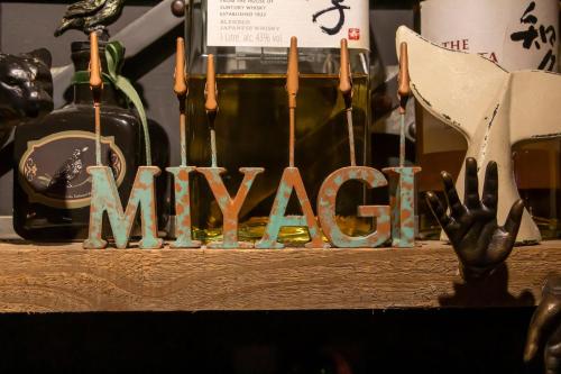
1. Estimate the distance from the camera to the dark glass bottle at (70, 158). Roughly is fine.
Approximately 60 cm.
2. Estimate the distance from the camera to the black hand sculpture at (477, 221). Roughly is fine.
Approximately 51 cm.
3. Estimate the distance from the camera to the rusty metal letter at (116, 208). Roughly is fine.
Approximately 53 cm.
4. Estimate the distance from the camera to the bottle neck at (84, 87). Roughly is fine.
Approximately 62 cm.
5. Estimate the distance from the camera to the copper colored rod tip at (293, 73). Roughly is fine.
Approximately 54 cm.
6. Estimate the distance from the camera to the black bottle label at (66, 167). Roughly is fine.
Approximately 60 cm.
